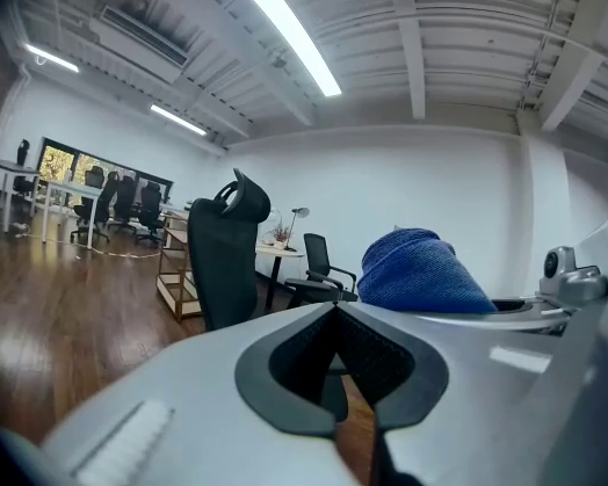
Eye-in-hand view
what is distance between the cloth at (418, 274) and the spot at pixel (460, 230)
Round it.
2.1 metres
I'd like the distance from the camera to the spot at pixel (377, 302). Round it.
0.1 metres
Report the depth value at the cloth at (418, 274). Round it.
0.1 metres
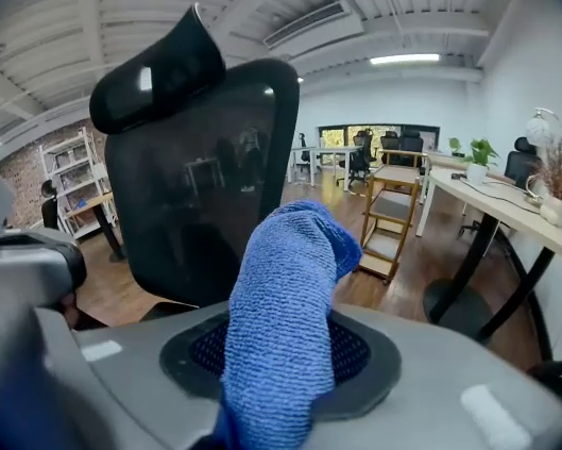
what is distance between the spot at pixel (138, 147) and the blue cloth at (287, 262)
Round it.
0.4 metres
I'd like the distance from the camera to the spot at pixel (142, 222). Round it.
0.3 metres
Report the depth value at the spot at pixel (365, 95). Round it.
3.1 metres
